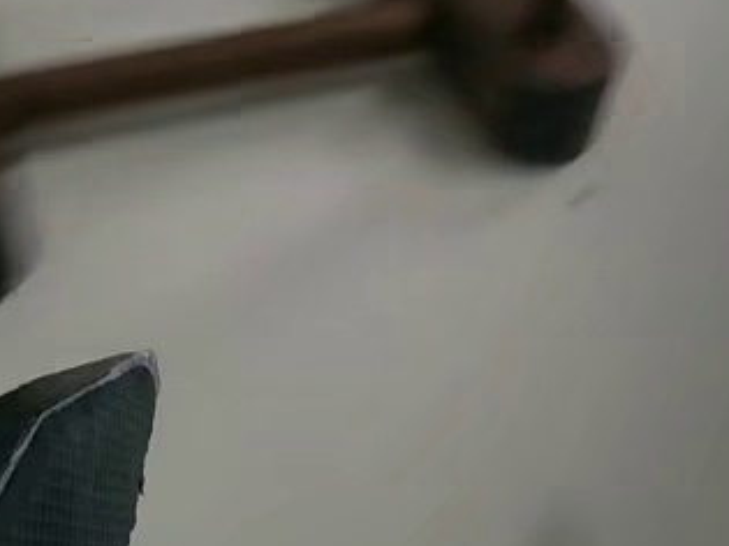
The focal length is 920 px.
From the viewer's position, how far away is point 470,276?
0.159m

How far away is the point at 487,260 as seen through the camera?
0.161 metres

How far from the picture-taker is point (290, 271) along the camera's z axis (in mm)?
156

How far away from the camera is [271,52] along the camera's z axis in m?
0.168

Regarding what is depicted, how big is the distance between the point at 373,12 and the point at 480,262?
53 mm

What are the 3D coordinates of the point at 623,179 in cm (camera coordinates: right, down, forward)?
(5.0, -1.8, 17.5)

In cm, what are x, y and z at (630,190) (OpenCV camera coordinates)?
(5.0, -1.6, 17.3)

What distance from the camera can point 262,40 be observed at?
16.8cm

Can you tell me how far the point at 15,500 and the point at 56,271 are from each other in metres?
0.090

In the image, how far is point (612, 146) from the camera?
18.0 centimetres

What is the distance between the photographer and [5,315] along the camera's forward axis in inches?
5.80

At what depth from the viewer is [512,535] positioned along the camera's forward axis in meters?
0.129

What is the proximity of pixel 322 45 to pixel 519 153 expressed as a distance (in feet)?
0.138

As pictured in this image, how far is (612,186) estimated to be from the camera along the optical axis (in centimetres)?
17.4

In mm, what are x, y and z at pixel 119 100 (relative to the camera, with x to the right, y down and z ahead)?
(-43, -30, 162)
